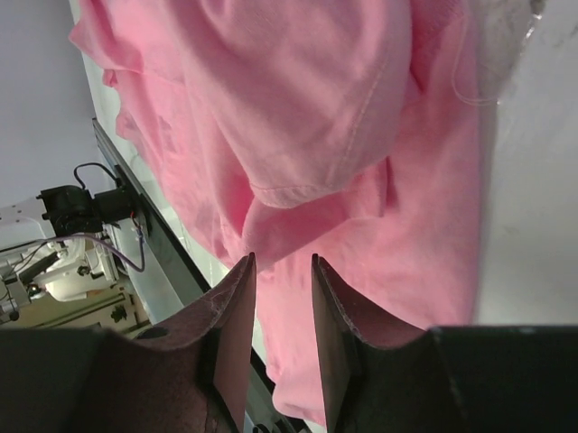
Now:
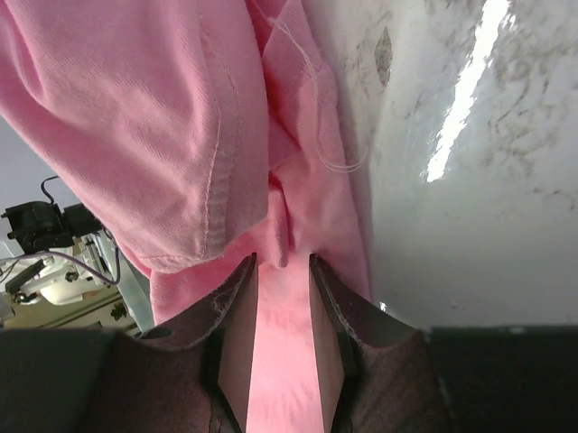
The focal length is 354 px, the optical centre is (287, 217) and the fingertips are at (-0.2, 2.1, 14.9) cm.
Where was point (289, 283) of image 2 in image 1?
[377, 238]
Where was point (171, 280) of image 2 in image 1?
[264, 227]
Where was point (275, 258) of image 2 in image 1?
[369, 210]
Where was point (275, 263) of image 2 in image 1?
[369, 215]
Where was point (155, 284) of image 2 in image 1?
[250, 230]
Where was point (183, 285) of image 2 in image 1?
[274, 234]
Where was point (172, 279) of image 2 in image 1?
[266, 226]
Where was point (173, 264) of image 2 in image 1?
[296, 197]
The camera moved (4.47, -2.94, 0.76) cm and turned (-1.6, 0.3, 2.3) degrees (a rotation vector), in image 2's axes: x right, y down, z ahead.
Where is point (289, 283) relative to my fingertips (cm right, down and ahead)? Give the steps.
Same point in image 1: (377, 238)
Lens distortion: small
Corrected for the turn = (377, 238) rotated by (1.6, -0.3, -2.3) degrees = (375, 224)
Shift in x = 375 − 289 = 86 px
Pixels from centre = 375 − 287 = 88 px
Depth = (focal length × move right − pixels from centre × move ahead) / shift = (354 × 4.47 − 88 × 0.76) / 86 = (1582.38 − 66.88) / 86 = 1515.5 / 86 = 17.6 cm
Right of the camera = (x − centre x) × depth / focal length = (289 − 287) × 17.6 / 354 = 0.1 cm
Down from the camera = (y − centre y) × depth / focal length = (283 − 217) × 17.6 / 354 = 3.3 cm
Offset = (right, down, depth) − fingertips = (0.1, 3.3, 17.6) − (-0.2, 2.1, 14.9) = (0.3, 1.2, 2.7) cm
Between the fingers? no
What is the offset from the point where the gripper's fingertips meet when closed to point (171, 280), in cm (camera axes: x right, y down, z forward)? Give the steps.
Same point in image 1: (264, 227)
Lens distortion: small
Corrected for the turn = (264, 227) rotated by (1.6, -0.3, -2.3) degrees = (262, 218)
Shift in x = 262 − 171 = 91 px
Pixels from centre = 262 − 287 = -25 px
Depth = (focal length × move right − pixels from centre × move ahead) / shift = (354 × 4.47 − (-25) × 0.76) / 91 = (1582.38 − (-19)) / 91 = 1601.38 / 91 = 17.6 cm
Right of the camera = (x − centre x) × depth / focal length = (171 − 287) × 17.6 / 354 = -5.8 cm
Down from the camera = (y − centre y) × depth / focal length = (280 − 217) × 17.6 / 354 = 3.1 cm
Offset = (right, down, depth) − fingertips = (-5.8, 3.1, 17.6) − (-0.2, 2.1, 14.9) = (-5.6, 1.0, 2.7) cm
Between the fingers? no
